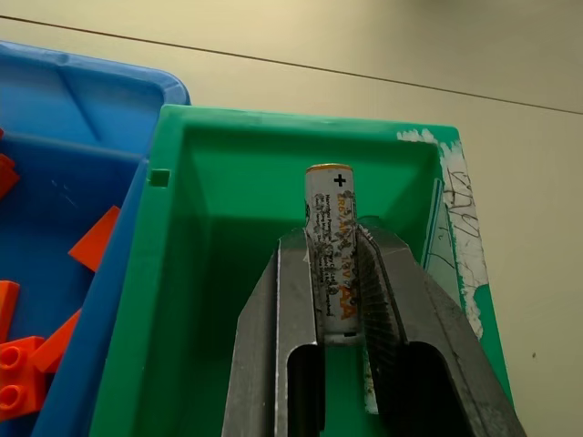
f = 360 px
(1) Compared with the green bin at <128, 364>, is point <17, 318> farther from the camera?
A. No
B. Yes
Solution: B
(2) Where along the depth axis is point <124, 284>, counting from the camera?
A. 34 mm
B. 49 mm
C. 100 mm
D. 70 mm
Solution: C
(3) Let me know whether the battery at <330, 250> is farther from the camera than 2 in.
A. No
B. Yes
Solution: B
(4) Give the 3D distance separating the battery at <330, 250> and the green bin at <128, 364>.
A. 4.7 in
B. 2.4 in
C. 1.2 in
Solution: B
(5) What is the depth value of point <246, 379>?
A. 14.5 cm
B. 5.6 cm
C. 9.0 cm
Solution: B
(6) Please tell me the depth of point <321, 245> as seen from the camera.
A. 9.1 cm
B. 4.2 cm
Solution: A
